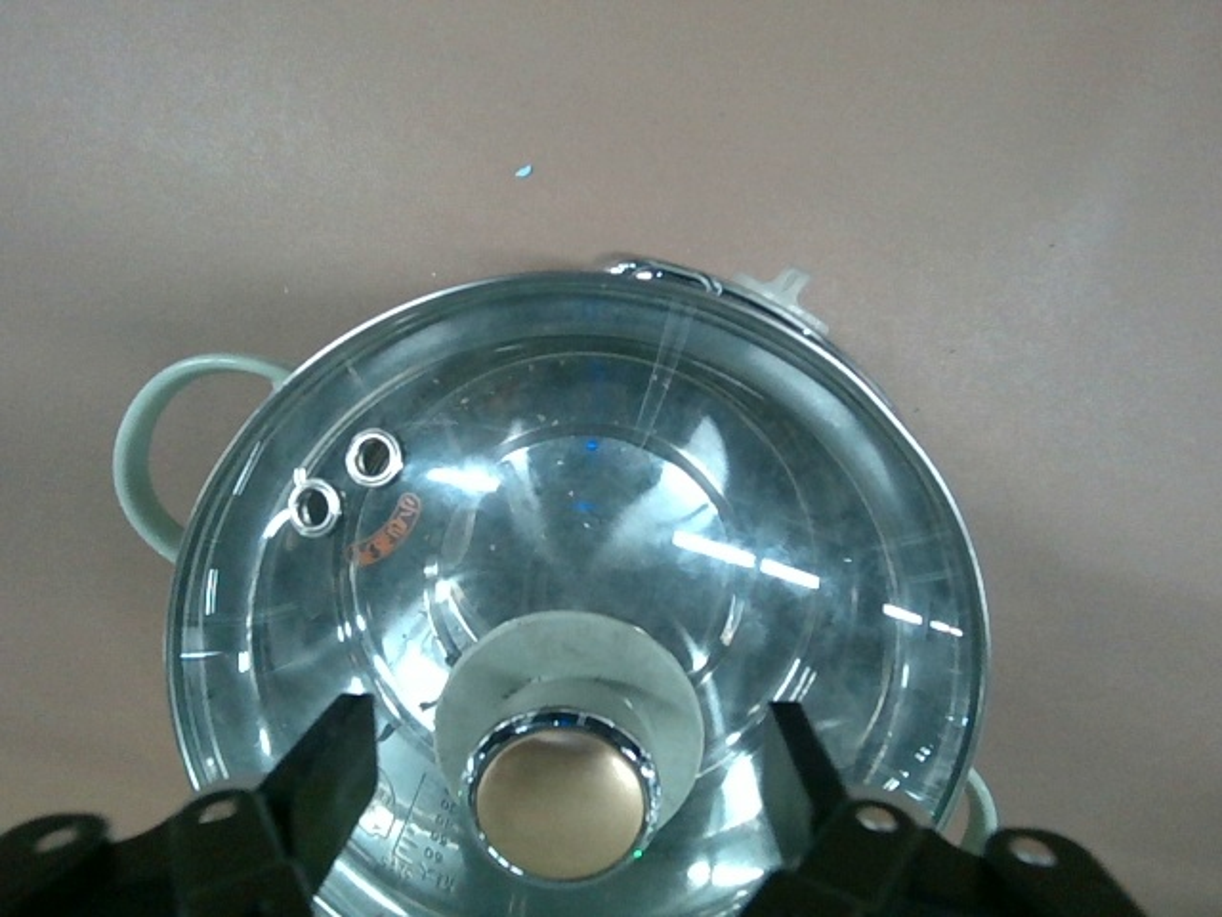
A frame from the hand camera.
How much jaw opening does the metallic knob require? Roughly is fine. about 4 cm
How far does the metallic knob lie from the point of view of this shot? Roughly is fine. about 16 cm
